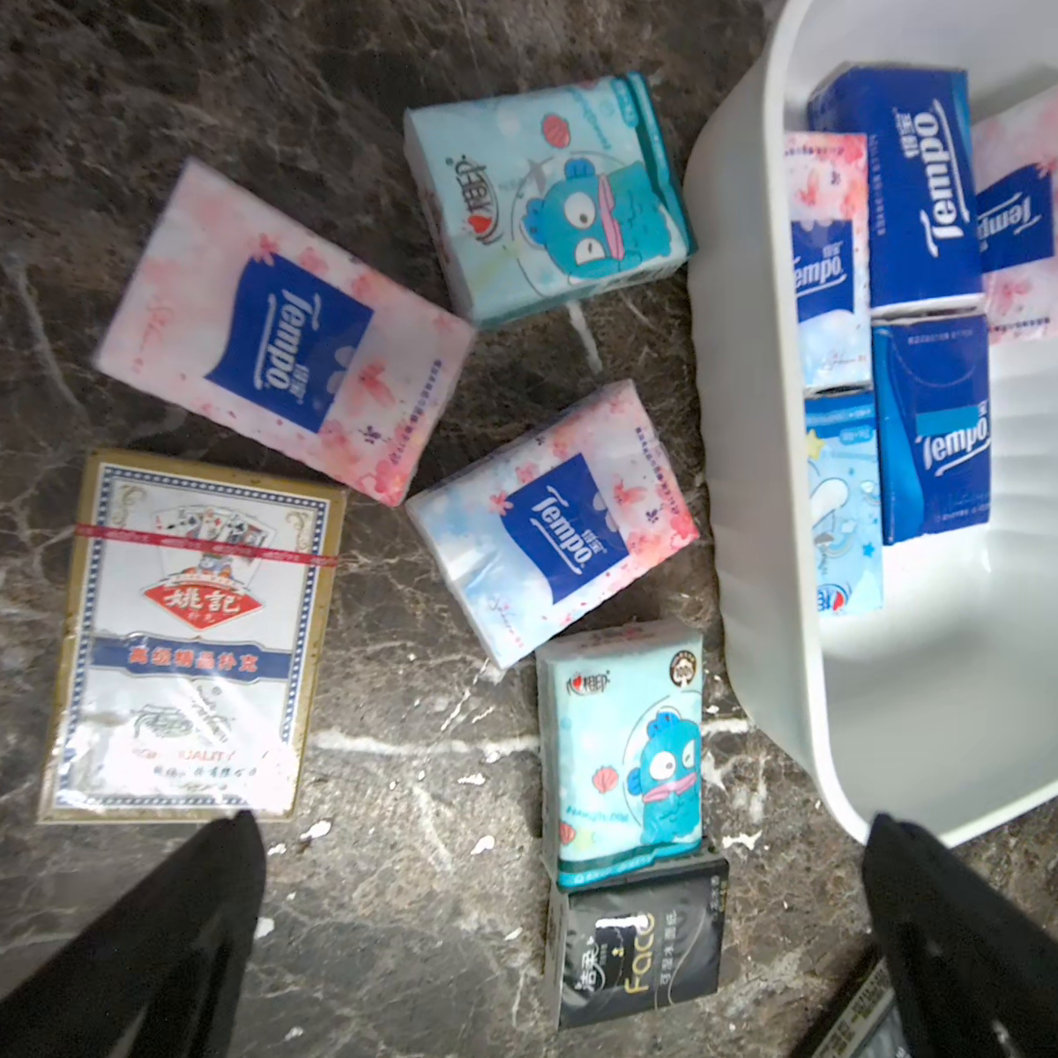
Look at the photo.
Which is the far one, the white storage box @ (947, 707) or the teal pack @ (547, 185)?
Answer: Of the pair the white storage box @ (947, 707) and the teal pack @ (547, 185), the one farther out is the white storage box.
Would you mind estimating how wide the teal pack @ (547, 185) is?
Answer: The span of the teal pack @ (547, 185) from edge to edge is 71 mm.
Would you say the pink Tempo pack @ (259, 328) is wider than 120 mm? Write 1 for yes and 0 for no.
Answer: 0
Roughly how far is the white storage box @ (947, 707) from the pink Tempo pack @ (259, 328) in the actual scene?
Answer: The estimated distance from the pink Tempo pack @ (259, 328) to the white storage box @ (947, 707) is 276 mm.
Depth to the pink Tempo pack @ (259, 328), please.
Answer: From the viewpoint of this photo, the pink Tempo pack @ (259, 328) is 142 mm away.
